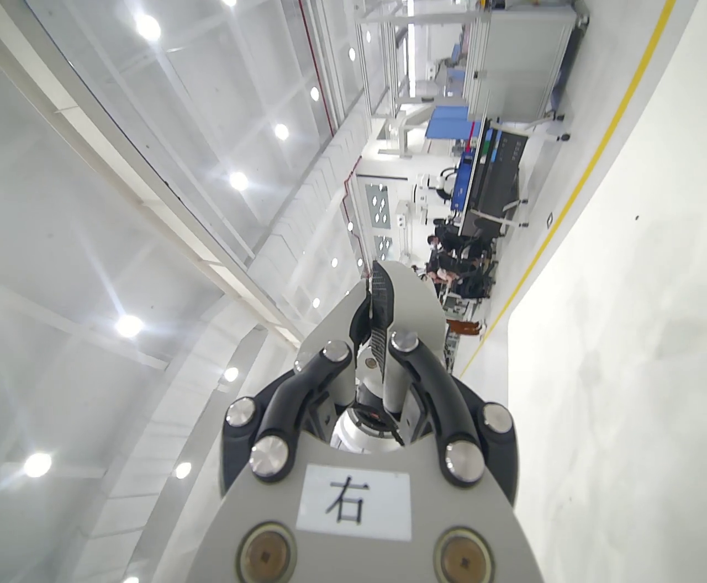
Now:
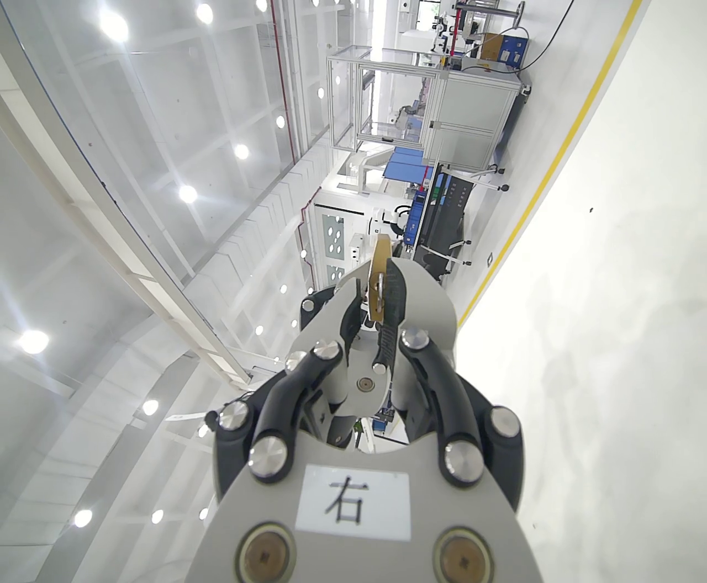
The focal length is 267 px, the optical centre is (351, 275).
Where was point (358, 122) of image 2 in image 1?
[394, 85]
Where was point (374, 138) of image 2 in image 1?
[412, 100]
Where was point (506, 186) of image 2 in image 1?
[566, 136]
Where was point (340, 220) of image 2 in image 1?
[384, 188]
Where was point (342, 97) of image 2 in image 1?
[375, 57]
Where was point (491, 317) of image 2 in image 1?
[537, 305]
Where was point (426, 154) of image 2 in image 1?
[471, 109]
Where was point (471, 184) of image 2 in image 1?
[525, 137]
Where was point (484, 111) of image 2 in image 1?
[537, 50]
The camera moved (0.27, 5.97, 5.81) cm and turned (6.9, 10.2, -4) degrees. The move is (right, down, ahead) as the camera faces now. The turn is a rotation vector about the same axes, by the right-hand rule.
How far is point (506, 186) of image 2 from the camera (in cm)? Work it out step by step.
In image 1: (566, 136)
Lens distortion: too large to triangulate
Depth by eye ≈ 227.7 cm
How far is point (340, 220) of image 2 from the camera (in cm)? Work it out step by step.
In image 1: (384, 188)
Lens distortion: small
Corrected for the turn = (384, 188) rotated by (-6.9, -10.2, 4) degrees = (341, 224)
Shift in y = 224 − 220 = 4 px, too small to triangulate
Depth by eye ≈ 563.2 cm
